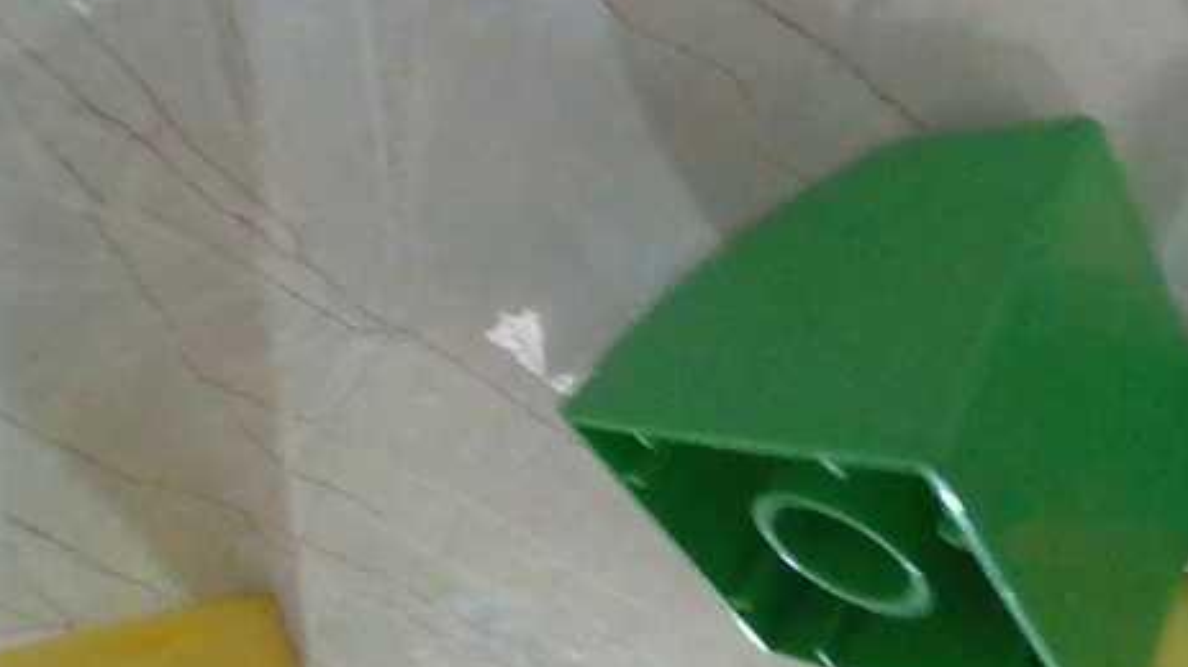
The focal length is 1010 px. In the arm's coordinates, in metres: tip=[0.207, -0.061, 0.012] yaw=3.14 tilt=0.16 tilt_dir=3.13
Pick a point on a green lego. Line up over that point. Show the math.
Green lego: pixel (922, 398)
Going straight down, the gripper lands at: (702, 597)
Gap right in the image ≈ 0.008 m
Gap up in the image ≈ 0.040 m
Image right, in the arm's axes = (cos(yaw), sin(yaw)) = (cos(3.14), sin(3.14)) = (-1.000, 0.002)
Image up, in the arm's axes = (-sin(yaw), cos(yaw)) = (-0.002, -1.000)
Move = gap right * image right + gap up * image up = 0.008 * (-1.000, 0.002) + 0.040 * (-0.002, -1.000) = (-0.008, -0.040) m
Goal = tip + move = (0.207, -0.061) + (-0.008, -0.040) = (0.199, -0.101) m
Length of the move = sqrt((-0.008)^2 + (-0.040)^2) = 0.041 m
Lined up to begin with (within 0.02 m)? 0.041 >= 0.02, so no
